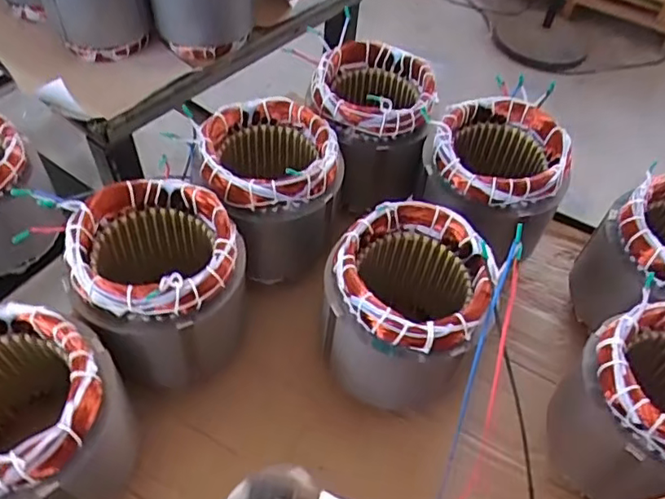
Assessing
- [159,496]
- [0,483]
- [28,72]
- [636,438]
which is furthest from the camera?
[28,72]

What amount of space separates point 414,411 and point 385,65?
0.390m

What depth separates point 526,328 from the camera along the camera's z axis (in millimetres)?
636

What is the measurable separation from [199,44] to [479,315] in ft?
1.985

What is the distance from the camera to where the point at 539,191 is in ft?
1.864

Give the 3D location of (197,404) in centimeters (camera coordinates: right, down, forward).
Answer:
(-13.4, 15.3, 56.5)

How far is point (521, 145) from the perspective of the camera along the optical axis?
0.646 meters

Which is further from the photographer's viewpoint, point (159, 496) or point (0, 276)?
point (0, 276)

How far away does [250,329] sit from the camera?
2.013ft

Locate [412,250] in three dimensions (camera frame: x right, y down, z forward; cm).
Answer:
(7.8, 0.1, 55.4)

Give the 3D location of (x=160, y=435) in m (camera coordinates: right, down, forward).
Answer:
(-0.163, 0.176, 0.539)

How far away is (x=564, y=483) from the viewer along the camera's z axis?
21.49 inches

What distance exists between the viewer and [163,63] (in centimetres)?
86.5

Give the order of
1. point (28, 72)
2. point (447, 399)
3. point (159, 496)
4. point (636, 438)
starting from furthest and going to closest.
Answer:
point (28, 72) → point (447, 399) → point (159, 496) → point (636, 438)

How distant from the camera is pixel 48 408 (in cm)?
54.0

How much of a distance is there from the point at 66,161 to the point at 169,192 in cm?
68.6

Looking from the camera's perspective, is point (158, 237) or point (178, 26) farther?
point (178, 26)

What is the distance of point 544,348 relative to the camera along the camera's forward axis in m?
0.625

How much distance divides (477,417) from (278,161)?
34.2cm

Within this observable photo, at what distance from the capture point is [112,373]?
17.73 inches

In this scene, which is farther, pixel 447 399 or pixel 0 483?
pixel 447 399

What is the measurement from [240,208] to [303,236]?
5.69 inches

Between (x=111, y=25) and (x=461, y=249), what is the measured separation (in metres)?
0.612
